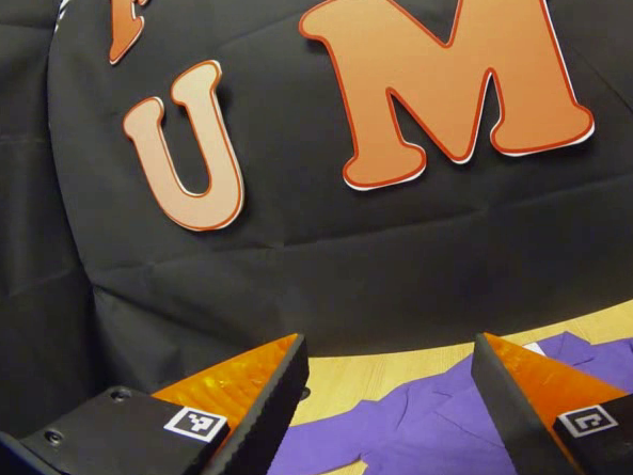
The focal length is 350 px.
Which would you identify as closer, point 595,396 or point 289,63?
point 595,396

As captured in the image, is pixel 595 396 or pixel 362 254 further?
pixel 362 254

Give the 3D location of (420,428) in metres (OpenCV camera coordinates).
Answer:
(0.141, 0.351, 0.446)

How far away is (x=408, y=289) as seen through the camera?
593 mm

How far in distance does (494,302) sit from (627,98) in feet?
1.529

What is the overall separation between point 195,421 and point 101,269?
3.132 feet

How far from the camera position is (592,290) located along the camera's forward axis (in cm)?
49.1

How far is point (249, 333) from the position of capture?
0.793m

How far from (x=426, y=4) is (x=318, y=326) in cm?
69.6

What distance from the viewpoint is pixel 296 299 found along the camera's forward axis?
68.4 cm

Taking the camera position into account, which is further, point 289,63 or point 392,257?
point 392,257

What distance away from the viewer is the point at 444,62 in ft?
1.248

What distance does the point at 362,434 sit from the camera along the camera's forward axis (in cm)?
47.6

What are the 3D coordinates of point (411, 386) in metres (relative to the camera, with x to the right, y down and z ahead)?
(0.157, 0.318, 0.558)

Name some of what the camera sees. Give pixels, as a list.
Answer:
- garment (440, 461)

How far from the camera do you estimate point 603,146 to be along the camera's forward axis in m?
0.353

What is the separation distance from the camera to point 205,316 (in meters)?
0.810

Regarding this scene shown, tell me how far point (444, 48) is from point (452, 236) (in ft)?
1.069
